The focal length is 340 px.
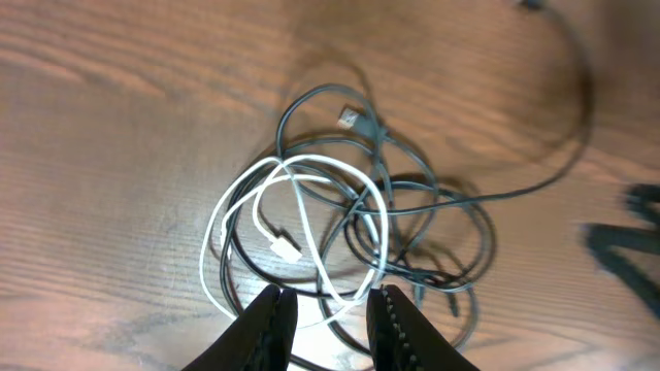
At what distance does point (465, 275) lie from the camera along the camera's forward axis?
0.333m

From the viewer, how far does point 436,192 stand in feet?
1.023

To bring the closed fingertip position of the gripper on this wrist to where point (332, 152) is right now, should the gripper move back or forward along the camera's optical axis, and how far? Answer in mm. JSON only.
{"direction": "forward", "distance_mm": 199}

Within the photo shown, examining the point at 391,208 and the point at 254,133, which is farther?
the point at 391,208

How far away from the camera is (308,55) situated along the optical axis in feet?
0.916

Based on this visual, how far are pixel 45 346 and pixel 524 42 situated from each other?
0.501 meters

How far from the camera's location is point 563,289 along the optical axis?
0.354m

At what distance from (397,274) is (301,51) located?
216 millimetres

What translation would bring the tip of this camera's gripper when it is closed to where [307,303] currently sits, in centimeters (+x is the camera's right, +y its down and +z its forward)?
(-2.2, 7.6, 21.8)

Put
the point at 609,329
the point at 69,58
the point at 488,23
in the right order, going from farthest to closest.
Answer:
the point at 609,329 → the point at 488,23 → the point at 69,58

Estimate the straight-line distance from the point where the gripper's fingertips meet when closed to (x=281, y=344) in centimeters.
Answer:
1.7

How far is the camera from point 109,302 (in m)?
0.286

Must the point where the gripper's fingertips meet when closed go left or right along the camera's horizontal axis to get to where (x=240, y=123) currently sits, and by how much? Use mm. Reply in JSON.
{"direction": "left", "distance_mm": 76}

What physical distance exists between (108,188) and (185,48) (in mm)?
129

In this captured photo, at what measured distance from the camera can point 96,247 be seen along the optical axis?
0.912 feet

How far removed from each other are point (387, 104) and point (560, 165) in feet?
0.621

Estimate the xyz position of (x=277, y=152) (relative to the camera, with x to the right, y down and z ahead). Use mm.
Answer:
(-46, -29, 283)

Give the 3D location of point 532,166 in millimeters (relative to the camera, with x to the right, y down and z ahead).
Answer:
(196, -19, 326)

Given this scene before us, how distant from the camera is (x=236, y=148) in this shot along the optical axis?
0.282 meters

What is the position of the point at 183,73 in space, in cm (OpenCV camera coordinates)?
(-12.0, -9.0, 26.7)

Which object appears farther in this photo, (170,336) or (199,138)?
(170,336)

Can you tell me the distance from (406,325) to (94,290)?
1.017 ft

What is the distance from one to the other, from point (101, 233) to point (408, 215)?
0.267 metres

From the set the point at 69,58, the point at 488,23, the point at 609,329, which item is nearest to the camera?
the point at 69,58

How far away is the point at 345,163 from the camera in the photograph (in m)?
0.298

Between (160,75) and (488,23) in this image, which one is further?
(488,23)

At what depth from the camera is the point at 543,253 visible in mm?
343
